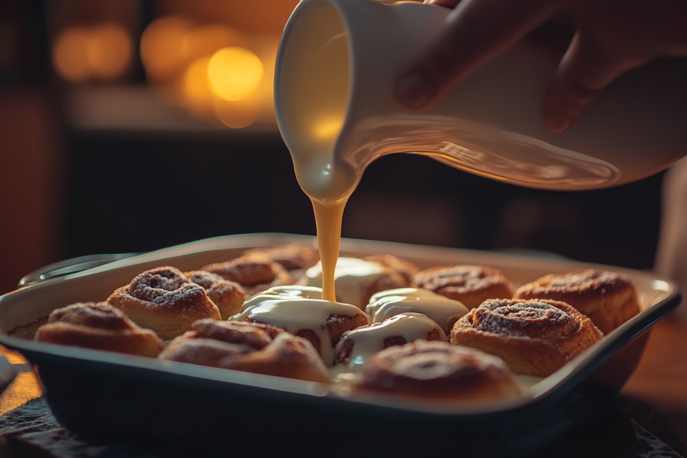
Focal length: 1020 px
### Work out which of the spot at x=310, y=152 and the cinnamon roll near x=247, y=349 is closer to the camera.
Between the cinnamon roll near x=247, y=349 and the spot at x=310, y=152, the nearer to the camera turns out to be the cinnamon roll near x=247, y=349.

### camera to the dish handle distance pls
The dish handle sits 24.5 inches from the camera.

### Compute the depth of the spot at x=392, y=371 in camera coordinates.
The spot at x=392, y=371 is at a depth of 16.4 inches.

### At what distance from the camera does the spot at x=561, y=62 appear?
From where the picture was taken, the spot at x=561, y=62 is about 18.8 inches away.

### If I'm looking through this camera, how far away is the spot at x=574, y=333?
From the viewpoint of this photo, the spot at x=574, y=333 is 19.9 inches away.

